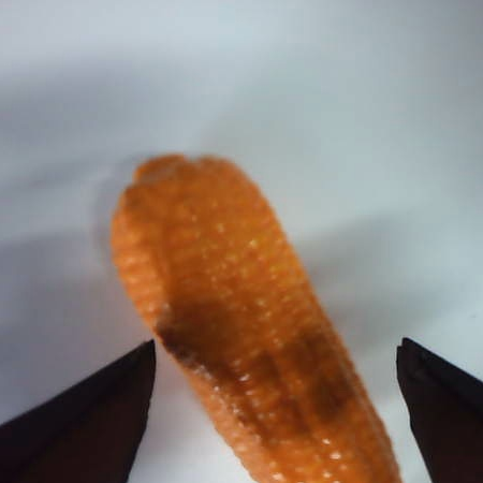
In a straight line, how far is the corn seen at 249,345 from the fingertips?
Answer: 0.8 cm.
